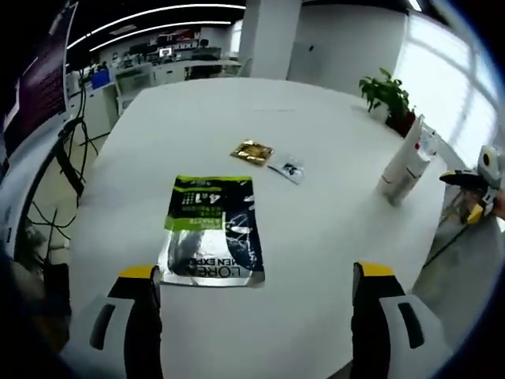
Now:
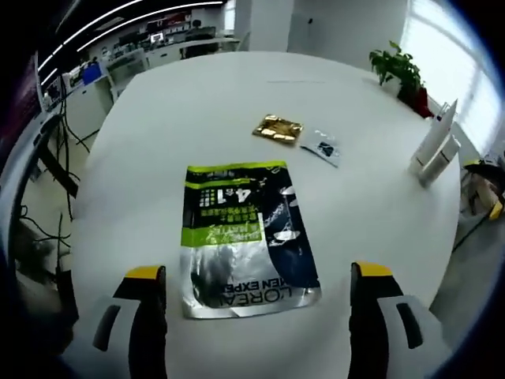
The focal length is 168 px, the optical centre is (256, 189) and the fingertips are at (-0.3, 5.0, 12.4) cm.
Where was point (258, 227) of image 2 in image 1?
[221, 221]
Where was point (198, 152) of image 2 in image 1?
[186, 166]
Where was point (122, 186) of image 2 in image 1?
[124, 185]
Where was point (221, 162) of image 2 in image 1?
[203, 174]
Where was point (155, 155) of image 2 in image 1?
[153, 165]
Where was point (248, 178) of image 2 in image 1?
[221, 187]
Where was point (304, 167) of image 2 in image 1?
[267, 182]
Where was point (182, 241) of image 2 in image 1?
[165, 226]
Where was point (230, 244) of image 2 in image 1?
[198, 231]
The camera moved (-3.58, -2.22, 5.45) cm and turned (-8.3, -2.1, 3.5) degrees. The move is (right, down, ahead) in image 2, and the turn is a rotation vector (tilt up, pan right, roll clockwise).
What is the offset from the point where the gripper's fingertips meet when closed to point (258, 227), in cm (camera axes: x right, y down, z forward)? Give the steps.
In image 1: (221, 221)
Lens distortion: small
Without the rotation = (221, 221) rotated by (8.3, 2.1, -3.5) degrees = (229, 198)
Parallax in x = 229 - 258 = -29 px
Pixels from centre = 229 - 256 = -27 px
Depth = (focal length * move right - pixels from centre * move ahead) / parallax = (168 * (-3.58) - (-27) * 5.45) / (-29) = (-601.44 - (-147.15)) / (-29) = -454.29 / (-29) = 15.7 cm
Right of the camera = (x - centre x) * depth / focal length = (258 - 256) * 15.7 / 168 = 0.2 cm
Down from the camera = (y - centre y) * depth / focal length = (227 - 189) * 15.7 / 168 = 3.6 cm
From the fingertips = (right, down, depth) - fingertips = (0.2, 3.6, 15.7) - (-0.3, 5.0, 12.4) = (0.5, -1.4, 3.3) cm
Between the fingers? no
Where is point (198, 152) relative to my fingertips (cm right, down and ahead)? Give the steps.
In image 1: (186, 166)
Lens distortion: small
Without the rotation = (186, 166) rotated by (8.3, 2.1, -3.5) degrees = (189, 145)
Parallax in x = 189 - 198 = -9 px, too small to triangulate
Depth by eye: about 20.6 cm
Right of the camera: about -7.5 cm
Down from the camera: about -4.8 cm
From the fingertips = (right, down, depth) - fingertips = (-7.5, -4.8, 20.6) - (-0.3, 5.0, 12.4) = (-7.2, -9.8, 8.2) cm
Between the fingers? no
